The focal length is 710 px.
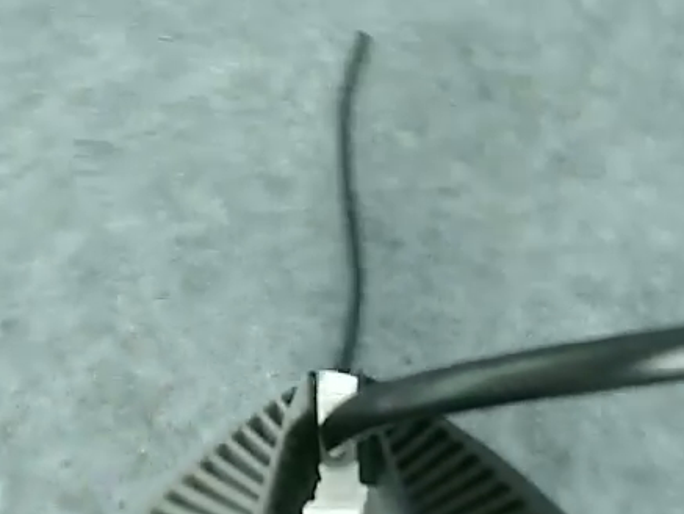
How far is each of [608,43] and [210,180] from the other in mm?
121

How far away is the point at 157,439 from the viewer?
193mm

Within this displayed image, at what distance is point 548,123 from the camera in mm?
201

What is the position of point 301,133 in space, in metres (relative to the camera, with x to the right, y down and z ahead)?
(-0.011, -0.035, 0.201)

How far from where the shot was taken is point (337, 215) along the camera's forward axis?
0.658ft

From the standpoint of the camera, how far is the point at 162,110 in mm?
203

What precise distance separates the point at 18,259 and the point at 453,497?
0.149 meters

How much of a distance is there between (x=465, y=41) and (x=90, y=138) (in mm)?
109

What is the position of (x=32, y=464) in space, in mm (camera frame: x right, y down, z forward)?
(-81, 54, 192)

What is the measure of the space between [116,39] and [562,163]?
131 mm

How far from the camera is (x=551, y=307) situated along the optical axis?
196 millimetres

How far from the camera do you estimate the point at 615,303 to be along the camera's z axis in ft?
0.647

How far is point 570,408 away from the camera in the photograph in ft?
0.637

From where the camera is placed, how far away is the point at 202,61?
20.5 cm

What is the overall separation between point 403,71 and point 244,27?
0.047 meters

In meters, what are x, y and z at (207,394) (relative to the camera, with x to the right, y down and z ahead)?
(-0.036, 0.037, 0.195)

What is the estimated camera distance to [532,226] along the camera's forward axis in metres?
0.198

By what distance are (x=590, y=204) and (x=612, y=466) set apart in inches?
2.88
